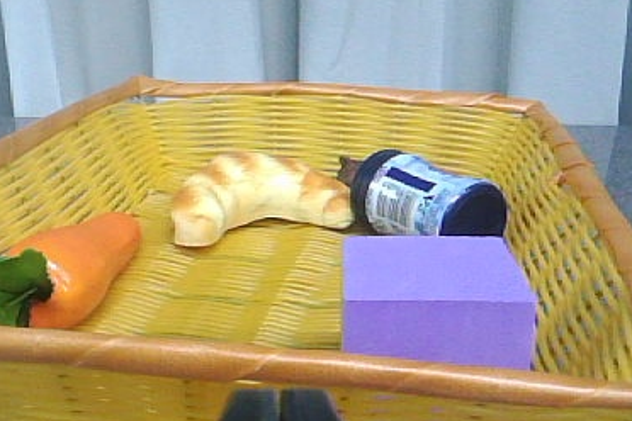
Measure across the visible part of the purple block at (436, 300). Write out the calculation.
Actual size ≈ 5.9 cm
Opposite edges: (344, 299), (536, 303)
Size in pixels = √((536 − 344)² + (303 − 299)²) = 192 px
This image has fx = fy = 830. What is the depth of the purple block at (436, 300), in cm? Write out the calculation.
Distance = focal length × actual size ÷ size in pixels = 830 × 5.9 ÷ 192 = 25.5 cm
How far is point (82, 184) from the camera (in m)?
0.472
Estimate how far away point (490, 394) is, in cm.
21.3
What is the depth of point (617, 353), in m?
0.260
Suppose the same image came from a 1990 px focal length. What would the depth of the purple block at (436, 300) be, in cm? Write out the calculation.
Distance = focal length × actual size ÷ size in pixels = 1990 × 5.9 ÷ 192 = 61.2 cm
